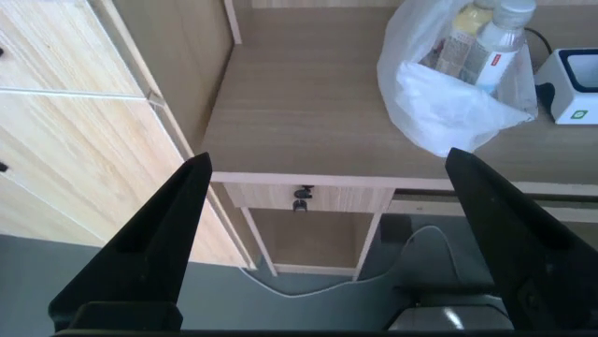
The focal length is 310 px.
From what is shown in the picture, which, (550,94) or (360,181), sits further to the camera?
(550,94)

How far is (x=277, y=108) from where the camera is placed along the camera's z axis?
55.7 cm

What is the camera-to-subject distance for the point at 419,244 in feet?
3.751

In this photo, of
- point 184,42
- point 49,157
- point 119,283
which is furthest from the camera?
point 49,157

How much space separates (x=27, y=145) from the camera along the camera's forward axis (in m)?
0.575

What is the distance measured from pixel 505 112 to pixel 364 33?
366mm

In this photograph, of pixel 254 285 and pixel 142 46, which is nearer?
pixel 142 46

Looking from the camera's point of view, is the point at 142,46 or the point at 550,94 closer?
the point at 142,46

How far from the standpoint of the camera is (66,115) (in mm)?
482

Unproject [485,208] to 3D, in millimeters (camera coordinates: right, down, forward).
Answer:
(64, 11, 105)

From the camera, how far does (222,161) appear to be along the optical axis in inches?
19.56

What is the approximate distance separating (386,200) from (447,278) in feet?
2.290

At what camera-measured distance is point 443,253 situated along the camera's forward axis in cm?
112.2

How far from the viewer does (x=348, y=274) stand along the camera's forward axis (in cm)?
108.0

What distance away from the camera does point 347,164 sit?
481 millimetres

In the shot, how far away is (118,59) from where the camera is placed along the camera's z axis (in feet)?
1.236

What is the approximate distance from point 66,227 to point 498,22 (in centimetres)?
120.7

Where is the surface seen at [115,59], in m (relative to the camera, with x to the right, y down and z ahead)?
(-0.220, -0.143, 0.377)

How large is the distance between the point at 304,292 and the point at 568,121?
86.3 centimetres

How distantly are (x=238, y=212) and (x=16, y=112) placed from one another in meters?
0.491

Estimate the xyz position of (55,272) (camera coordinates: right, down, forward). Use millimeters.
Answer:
(-922, 368, 1195)

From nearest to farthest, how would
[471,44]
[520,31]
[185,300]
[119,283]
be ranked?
[119,283] → [520,31] → [471,44] → [185,300]

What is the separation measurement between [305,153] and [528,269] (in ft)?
1.377
